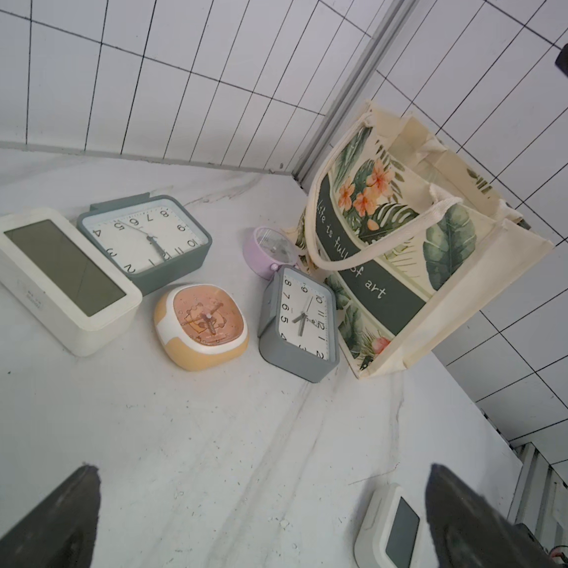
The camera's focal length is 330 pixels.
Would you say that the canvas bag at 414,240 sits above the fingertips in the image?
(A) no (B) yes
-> B
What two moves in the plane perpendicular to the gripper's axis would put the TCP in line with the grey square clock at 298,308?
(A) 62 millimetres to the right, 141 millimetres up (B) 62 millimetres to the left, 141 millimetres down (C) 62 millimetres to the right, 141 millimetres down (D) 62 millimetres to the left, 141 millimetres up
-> C
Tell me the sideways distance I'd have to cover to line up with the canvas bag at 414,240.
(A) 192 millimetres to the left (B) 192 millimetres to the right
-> B
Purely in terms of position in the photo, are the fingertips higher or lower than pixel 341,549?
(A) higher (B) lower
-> A
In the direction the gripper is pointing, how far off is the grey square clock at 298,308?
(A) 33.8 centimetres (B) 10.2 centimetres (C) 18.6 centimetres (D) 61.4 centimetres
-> A
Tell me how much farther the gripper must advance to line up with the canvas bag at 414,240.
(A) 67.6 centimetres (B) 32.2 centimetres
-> B
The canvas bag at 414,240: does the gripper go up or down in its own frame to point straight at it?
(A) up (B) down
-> B
